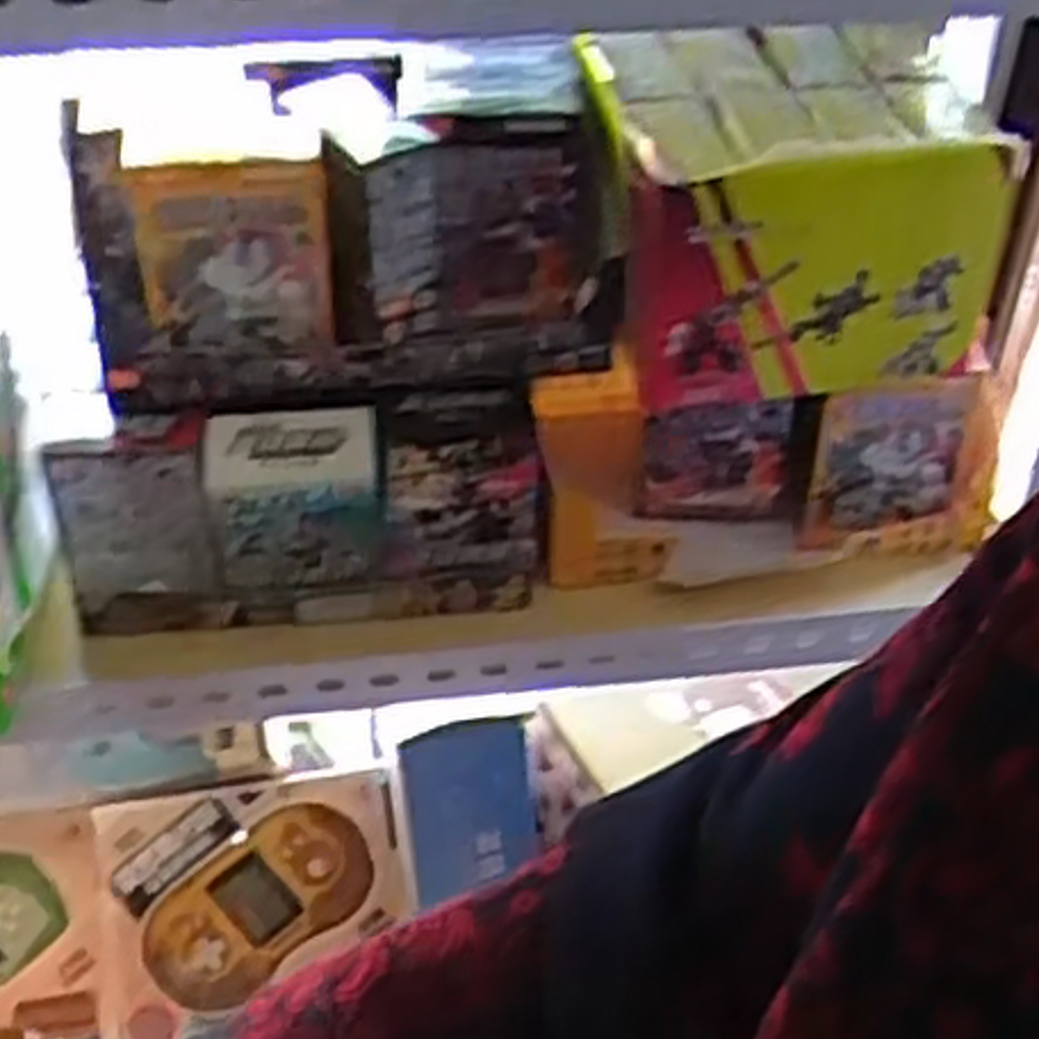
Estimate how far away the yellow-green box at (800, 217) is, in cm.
65.0
